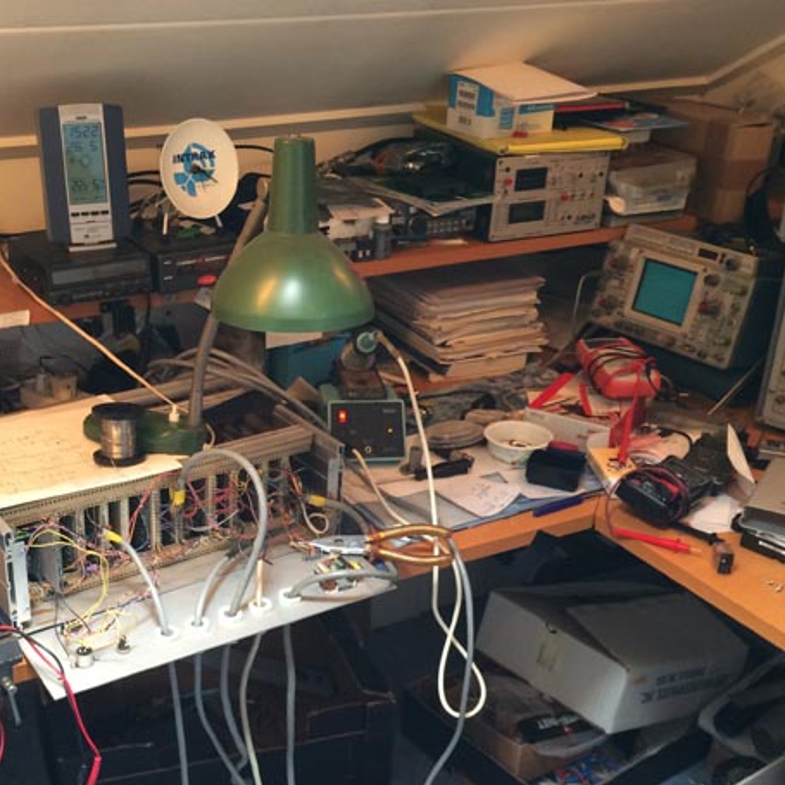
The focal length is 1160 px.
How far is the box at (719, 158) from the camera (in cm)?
247.8
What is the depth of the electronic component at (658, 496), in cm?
166.4
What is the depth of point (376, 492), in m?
1.669
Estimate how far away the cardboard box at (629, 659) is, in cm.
218.1
